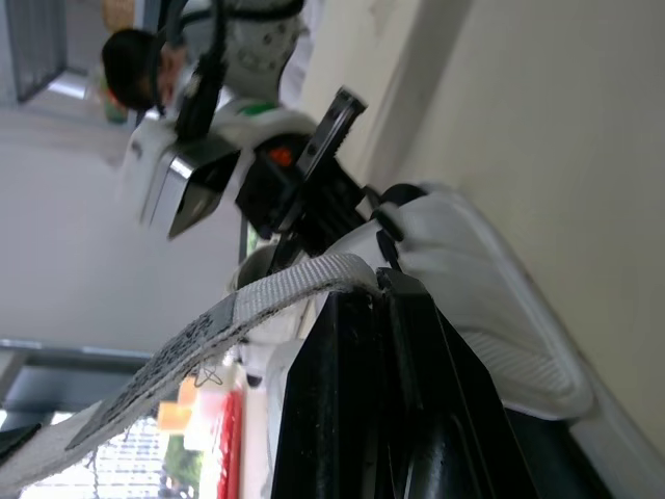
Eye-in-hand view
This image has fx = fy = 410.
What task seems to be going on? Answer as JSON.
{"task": "pulling or holding a strap near a white item"}

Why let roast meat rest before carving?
Resting helps the meat keep its juices when it is cut.

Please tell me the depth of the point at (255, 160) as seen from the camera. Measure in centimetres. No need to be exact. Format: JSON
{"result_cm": 19}

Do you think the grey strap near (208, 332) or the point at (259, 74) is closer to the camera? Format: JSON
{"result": "grey strap near (208, 332)"}

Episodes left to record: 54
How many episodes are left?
54 episodes

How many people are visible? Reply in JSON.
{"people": 1}

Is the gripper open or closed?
The gripper's jaws are closed.

